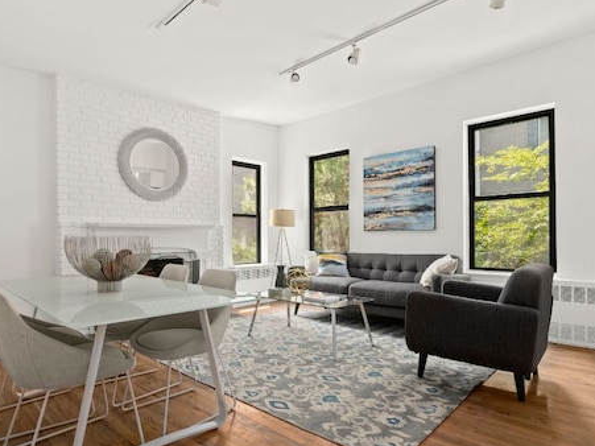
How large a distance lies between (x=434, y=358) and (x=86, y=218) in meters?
3.89

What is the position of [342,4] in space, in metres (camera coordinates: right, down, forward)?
(0.35, -1.69, 3.31)

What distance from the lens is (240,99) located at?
555cm

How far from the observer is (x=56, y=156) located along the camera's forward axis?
4.55m

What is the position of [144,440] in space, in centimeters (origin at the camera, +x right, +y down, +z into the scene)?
(-78, 110, 211)

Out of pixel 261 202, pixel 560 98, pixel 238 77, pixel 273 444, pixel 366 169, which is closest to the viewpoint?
pixel 273 444

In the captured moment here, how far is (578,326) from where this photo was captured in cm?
379

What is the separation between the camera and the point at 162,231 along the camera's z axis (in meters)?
5.37

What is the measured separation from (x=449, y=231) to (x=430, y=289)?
3.03 ft

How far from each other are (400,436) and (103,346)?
5.04 ft

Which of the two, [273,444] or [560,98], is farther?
[560,98]

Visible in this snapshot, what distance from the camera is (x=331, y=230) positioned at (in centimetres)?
634

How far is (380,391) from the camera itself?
269 centimetres

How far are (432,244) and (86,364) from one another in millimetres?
4046

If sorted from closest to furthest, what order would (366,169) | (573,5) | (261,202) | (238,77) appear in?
(573,5)
(238,77)
(366,169)
(261,202)

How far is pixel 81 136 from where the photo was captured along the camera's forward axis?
15.4ft

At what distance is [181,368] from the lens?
3265mm

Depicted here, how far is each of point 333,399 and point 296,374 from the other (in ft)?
1.72

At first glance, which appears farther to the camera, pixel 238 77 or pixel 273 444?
pixel 238 77

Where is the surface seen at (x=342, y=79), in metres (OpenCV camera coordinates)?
(0.53, -1.67, 4.96)

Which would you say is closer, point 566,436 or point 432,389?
point 566,436

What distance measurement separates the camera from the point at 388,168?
543cm

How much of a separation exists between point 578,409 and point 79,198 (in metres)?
4.84
